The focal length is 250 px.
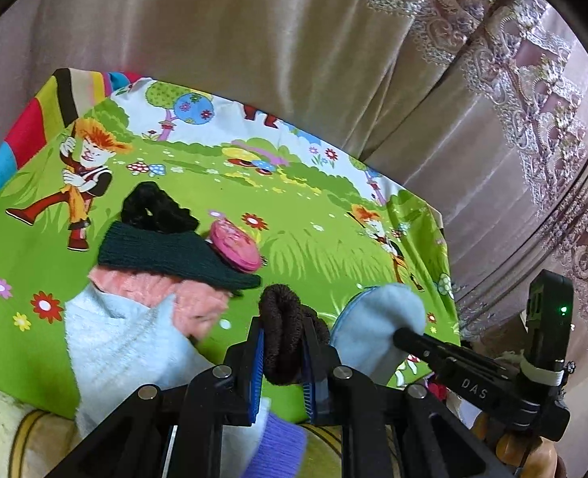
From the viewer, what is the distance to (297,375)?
10.1 cm

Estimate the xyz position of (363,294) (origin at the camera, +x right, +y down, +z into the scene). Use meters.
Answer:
(0.062, 0.048, 0.208)

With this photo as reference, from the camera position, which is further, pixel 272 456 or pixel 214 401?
pixel 272 456

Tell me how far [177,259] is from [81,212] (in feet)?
0.52

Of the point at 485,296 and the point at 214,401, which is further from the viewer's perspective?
the point at 485,296

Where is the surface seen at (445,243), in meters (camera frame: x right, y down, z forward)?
(0.380, 0.005, 0.540)

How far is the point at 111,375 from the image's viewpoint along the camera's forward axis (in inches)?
4.30

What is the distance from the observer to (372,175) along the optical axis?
2.479 ft

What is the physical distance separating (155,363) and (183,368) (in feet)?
0.06

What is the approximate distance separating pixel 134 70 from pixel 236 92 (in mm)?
259

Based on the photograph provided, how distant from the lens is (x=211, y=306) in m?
0.18

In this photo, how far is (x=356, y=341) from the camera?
0.20m

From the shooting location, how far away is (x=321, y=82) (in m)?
0.51

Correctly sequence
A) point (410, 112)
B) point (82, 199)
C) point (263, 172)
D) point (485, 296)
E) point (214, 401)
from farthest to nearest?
point (485, 296)
point (410, 112)
point (263, 172)
point (82, 199)
point (214, 401)

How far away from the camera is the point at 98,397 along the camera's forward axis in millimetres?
97

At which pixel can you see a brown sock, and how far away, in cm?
(284,335), 10.8 cm

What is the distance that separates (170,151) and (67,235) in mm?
253

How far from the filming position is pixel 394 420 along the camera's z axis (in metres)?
0.06
